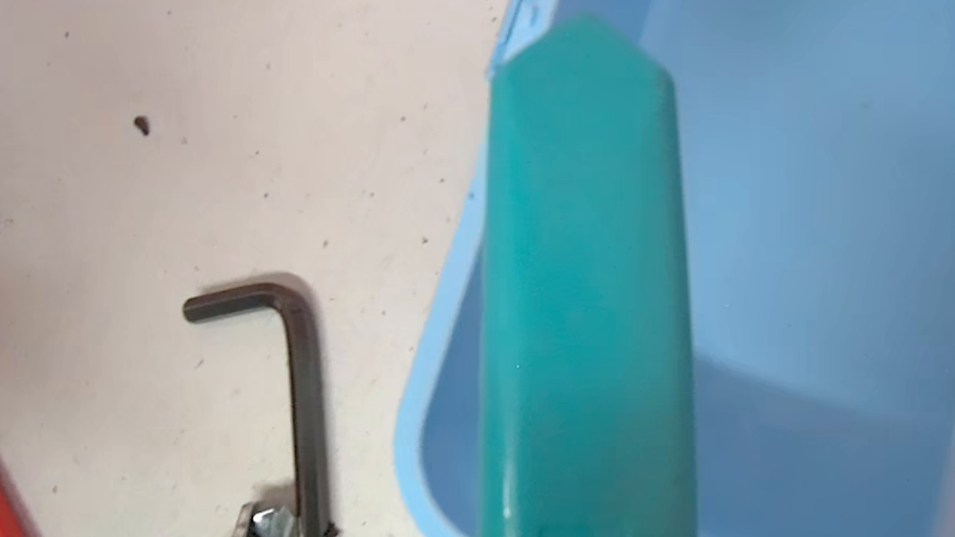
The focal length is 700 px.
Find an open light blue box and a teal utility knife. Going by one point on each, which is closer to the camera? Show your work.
Open light blue box: pixel (863, 111), depth ≈ 20.4 cm
Teal utility knife: pixel (580, 328), depth ≈ 8.6 cm
Depths: 8.6 < 20.4
Closer to the camera: teal utility knife
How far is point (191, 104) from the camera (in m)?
0.26
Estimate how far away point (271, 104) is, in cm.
25.1
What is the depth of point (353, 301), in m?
0.23
